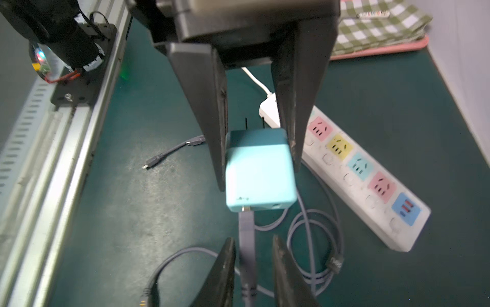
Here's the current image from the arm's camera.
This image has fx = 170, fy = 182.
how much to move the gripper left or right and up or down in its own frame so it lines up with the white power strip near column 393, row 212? right 0.21 meters and down 0.11 meters
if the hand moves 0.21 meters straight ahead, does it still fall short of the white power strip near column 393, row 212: no
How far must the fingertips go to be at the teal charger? 0.03 meters
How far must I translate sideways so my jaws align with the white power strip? right 0.21 meters
